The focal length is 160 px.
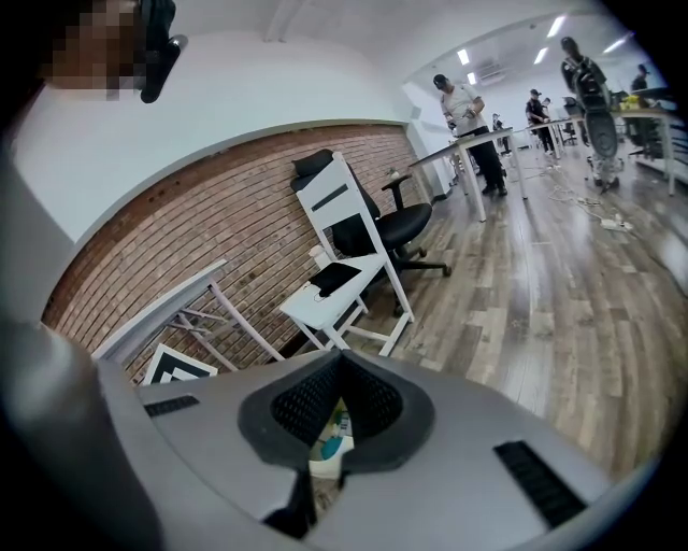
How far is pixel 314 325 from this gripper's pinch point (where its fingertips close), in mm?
363

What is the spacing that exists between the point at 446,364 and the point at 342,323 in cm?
70.0

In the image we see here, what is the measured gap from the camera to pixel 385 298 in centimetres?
106.8

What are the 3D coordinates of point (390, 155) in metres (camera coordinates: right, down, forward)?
(0.580, -1.490, 1.776)

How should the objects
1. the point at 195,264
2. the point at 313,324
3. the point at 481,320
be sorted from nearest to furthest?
the point at 313,324
the point at 481,320
the point at 195,264

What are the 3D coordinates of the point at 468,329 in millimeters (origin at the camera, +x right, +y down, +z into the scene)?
(530, 250, 581)

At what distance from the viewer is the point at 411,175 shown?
0.903 m

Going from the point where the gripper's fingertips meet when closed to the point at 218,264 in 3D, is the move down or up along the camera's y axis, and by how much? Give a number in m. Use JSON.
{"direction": "up", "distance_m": 0.082}

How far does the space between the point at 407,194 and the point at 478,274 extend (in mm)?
1586

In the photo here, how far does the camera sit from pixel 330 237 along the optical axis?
1.266m

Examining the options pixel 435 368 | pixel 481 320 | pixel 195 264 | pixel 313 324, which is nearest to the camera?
pixel 313 324

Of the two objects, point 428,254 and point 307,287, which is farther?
point 428,254

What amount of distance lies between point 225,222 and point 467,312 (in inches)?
55.21

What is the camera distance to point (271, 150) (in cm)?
96.1

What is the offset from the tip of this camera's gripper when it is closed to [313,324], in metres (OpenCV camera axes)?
(-0.086, 0.099, 0.347)

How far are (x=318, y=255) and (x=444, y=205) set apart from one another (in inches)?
90.77

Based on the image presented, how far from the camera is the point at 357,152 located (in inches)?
56.95

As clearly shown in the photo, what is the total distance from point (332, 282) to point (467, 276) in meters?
0.807

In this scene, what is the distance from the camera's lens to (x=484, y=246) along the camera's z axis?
37.10 inches

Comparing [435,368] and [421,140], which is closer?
[435,368]

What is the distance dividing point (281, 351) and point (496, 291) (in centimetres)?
132.6

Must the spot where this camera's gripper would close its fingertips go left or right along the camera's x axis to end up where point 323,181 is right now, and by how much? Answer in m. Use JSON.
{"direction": "left", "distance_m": 0.088}

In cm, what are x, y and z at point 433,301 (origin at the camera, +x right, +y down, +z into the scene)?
(48.8, 16.5, 82.4)

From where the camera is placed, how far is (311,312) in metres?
0.520

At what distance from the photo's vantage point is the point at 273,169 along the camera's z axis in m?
0.985

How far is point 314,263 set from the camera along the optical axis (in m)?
1.179

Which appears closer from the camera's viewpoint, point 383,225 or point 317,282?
point 317,282
